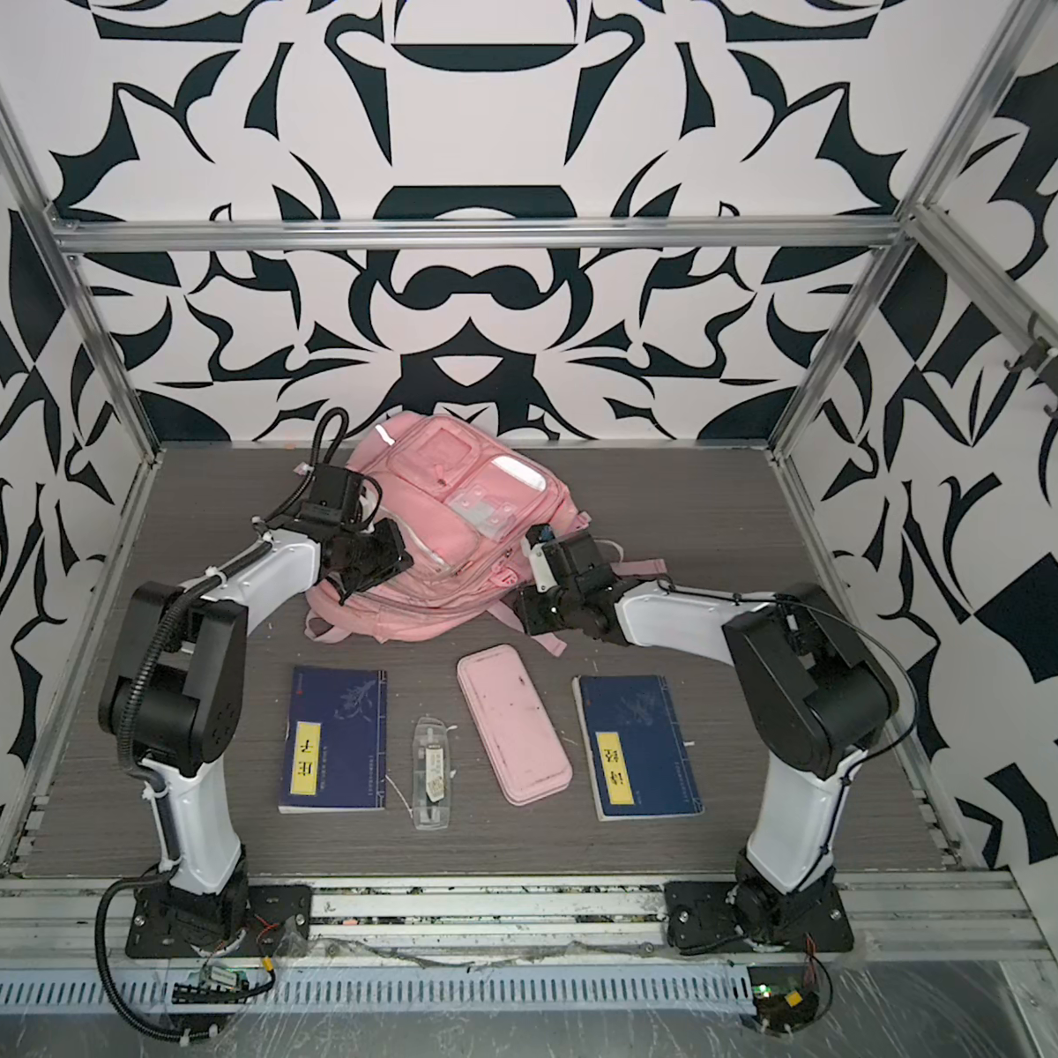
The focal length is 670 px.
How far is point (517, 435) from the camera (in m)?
1.262
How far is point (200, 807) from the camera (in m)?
0.565
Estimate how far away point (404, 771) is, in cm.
86.6
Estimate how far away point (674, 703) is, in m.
0.927
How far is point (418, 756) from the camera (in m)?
0.867
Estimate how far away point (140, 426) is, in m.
1.219
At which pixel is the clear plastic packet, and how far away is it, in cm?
(430, 733), 88.6 cm
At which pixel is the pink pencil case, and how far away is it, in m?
(531, 765), 0.844 m
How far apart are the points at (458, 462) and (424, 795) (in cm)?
54.7
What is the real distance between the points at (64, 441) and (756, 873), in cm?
106.3
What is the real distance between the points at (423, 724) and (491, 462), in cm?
46.8
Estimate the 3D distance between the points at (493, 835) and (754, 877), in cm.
29.2
